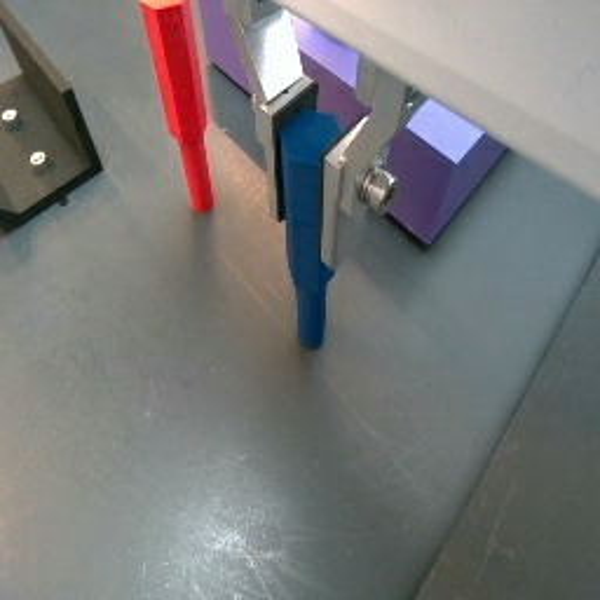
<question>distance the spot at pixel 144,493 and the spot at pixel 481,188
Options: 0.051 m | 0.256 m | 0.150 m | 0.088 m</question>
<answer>0.256 m</answer>
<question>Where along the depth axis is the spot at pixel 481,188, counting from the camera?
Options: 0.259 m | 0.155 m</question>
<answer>0.259 m</answer>
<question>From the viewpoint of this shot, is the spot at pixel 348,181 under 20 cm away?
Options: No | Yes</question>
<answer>Yes</answer>
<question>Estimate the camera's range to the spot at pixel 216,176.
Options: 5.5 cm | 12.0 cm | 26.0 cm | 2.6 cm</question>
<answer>26.0 cm</answer>
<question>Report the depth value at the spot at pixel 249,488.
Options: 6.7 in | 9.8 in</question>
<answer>6.7 in</answer>
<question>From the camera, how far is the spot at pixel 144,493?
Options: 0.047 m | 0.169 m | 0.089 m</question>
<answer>0.169 m</answer>
